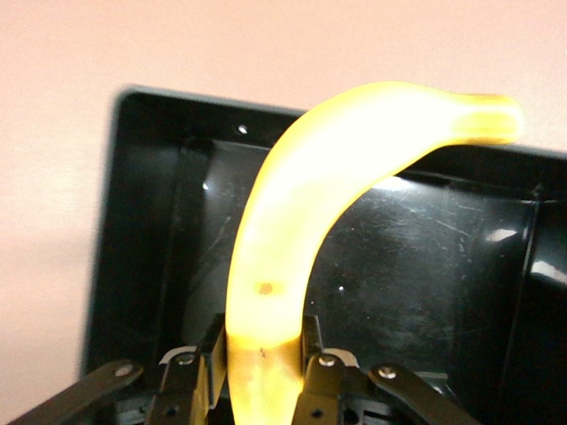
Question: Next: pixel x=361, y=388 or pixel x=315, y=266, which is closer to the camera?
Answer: pixel x=361, y=388

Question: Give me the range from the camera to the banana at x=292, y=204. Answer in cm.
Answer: roughly 12.0 centimeters

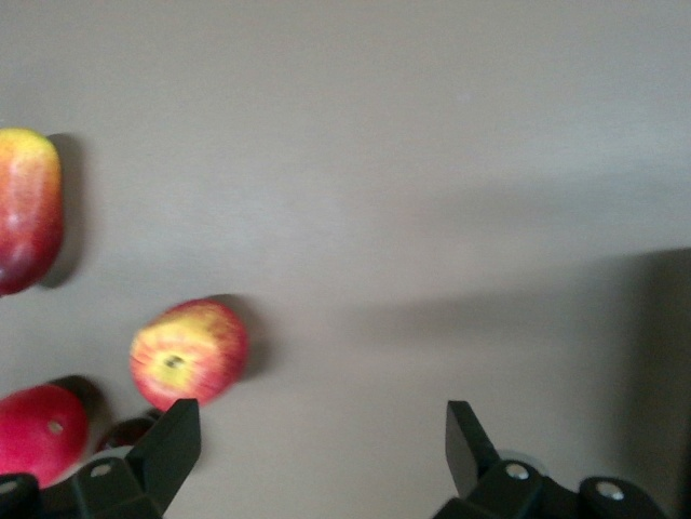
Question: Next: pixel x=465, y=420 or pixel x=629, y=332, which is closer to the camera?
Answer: pixel x=465, y=420

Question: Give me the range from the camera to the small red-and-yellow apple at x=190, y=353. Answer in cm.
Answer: roughly 26.0 centimeters

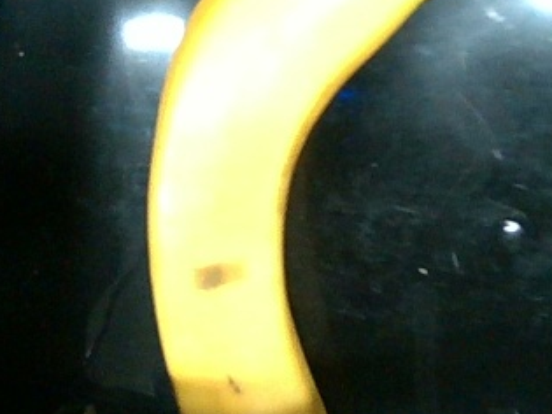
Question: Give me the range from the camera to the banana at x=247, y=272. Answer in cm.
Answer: roughly 15.2 centimeters

